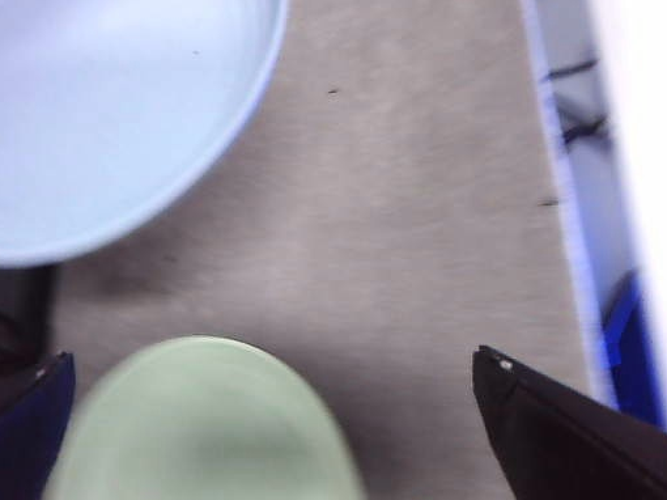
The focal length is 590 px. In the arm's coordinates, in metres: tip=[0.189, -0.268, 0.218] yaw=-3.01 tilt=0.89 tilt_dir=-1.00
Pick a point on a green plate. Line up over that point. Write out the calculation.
Green plate: at (249, 474)
Spot straight below the gripper: (470, 452)
Error right in the picture ≈ -0.122 m
Error up in the picture ≈ -0.007 m
Picture right, in the arm's axes = (cos(yaw), sin(yaw)) = (cos(-3.01), sin(-3.01)) = (-0.991, -0.131)
Picture up, in the arm's axes = (-sin(yaw), cos(yaw)) = (0.131, -0.991)
Move = error right · picture right + error up · picture up = -0.122 · (-0.991, -0.131) + (-0.007) · (0.131, -0.991) = (0.120, 0.023) m
Goal = tip + move = (0.189, -0.268) + (0.120, 0.023) = (0.309, -0.245) m
Length of the move = √(0.120² + 0.023²) = 0.122 m
Lined up already (within 0.02 m)? 0.122 ≥ 0.02, so no
